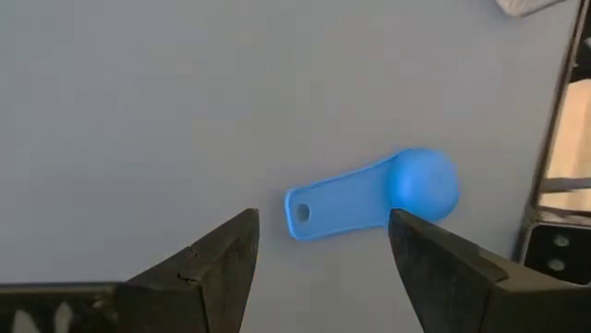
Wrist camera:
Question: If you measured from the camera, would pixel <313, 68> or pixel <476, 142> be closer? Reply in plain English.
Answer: Pixel <313, 68>, it seems.

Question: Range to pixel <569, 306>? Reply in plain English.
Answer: 0.042 m.

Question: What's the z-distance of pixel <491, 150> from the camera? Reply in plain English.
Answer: Somewhere near 0.247 m.

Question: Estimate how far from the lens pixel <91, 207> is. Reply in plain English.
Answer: Approximately 0.137 m.

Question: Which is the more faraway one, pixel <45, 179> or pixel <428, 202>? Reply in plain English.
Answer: My answer is pixel <428, 202>.

